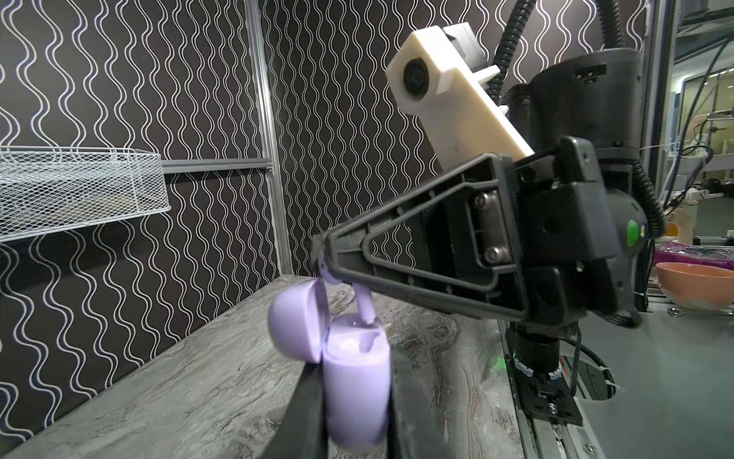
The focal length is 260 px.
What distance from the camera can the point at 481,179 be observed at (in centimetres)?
11.3

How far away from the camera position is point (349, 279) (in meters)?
0.093

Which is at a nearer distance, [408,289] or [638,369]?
[408,289]

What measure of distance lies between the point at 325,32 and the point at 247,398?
0.896m

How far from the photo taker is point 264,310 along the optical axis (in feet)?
2.395

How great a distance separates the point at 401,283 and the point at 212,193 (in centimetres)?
80.7

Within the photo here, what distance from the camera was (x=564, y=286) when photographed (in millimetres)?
94

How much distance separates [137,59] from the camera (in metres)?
0.593

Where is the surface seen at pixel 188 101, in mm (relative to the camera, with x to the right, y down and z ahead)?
(-470, -288, 700)

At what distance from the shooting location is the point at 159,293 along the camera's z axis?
24.46 inches

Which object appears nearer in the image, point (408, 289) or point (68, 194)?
point (408, 289)

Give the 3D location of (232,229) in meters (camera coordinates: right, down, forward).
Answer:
(-0.409, 0.044, 0.819)

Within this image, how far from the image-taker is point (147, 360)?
1.940ft

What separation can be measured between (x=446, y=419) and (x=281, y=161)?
2.815ft

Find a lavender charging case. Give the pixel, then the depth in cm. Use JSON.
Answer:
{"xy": [355, 389], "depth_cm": 6.8}

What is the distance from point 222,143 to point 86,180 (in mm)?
417

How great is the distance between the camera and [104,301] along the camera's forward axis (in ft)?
1.734

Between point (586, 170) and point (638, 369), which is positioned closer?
point (586, 170)
